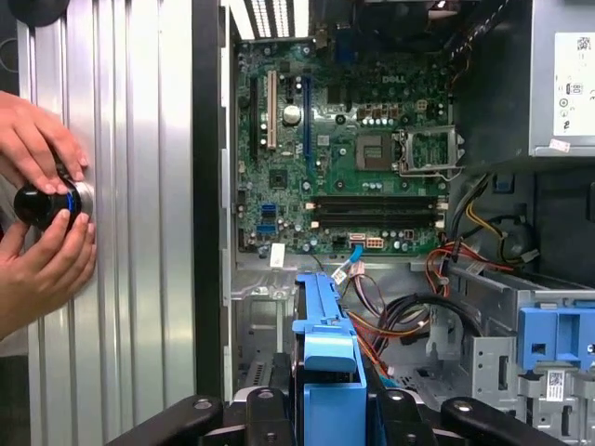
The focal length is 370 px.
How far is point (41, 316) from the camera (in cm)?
44.8
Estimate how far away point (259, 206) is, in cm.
43.2
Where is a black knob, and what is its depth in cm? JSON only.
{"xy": [35, 208], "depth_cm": 40.4}
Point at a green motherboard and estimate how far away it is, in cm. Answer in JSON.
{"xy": [341, 141], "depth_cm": 42.9}
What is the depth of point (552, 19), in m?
0.277
